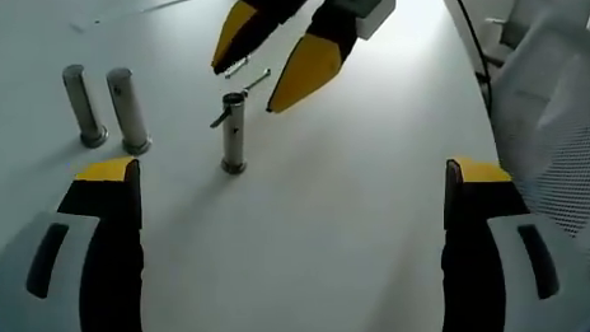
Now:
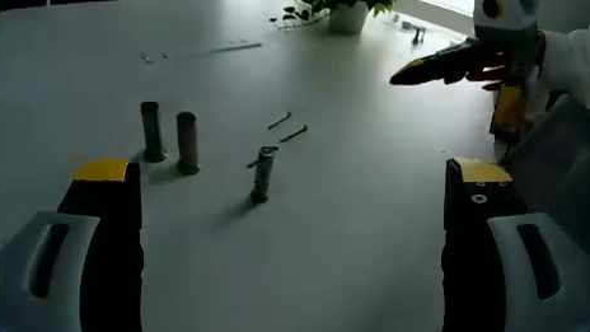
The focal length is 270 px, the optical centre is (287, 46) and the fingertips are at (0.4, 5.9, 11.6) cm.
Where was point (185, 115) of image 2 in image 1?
[117, 72]
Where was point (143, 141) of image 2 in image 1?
[76, 124]
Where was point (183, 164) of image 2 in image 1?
[129, 144]
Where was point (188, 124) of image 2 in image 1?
[124, 85]
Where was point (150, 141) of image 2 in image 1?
[84, 122]
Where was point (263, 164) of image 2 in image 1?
[232, 118]
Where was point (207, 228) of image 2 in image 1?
[182, 211]
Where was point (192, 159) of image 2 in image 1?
[139, 134]
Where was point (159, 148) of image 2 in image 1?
[96, 128]
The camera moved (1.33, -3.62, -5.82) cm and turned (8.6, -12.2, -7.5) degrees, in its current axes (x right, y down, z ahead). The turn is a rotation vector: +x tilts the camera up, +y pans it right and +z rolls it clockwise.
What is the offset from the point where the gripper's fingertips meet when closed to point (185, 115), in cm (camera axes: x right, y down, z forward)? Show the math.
Match in image 1: (117, 72)
Lens distortion: too large to triangulate
Depth by eye ≈ 23.6 cm
Right of the camera ≈ -9.6 cm
Down from the camera ≈ 6.5 cm
Offset = (right, down, depth) − fingertips = (-9.6, 6.5, 23.6) − (0.4, 5.9, 11.6) = (-10.0, 0.6, 12.0) cm
If I closed now, would that point be between the fingertips? no
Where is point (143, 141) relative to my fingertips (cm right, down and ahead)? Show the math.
Match in image 1: (76, 124)
Lens distortion: too large to triangulate
Depth by eye ≈ 26.8 cm
Right of the camera ≈ -16.9 cm
Down from the camera ≈ 11.1 cm
Offset = (right, down, depth) − fingertips = (-16.9, 11.1, 26.8) − (0.4, 5.9, 11.6) = (-17.3, 5.2, 15.2) cm
If I closed now, would that point be between the fingertips? no
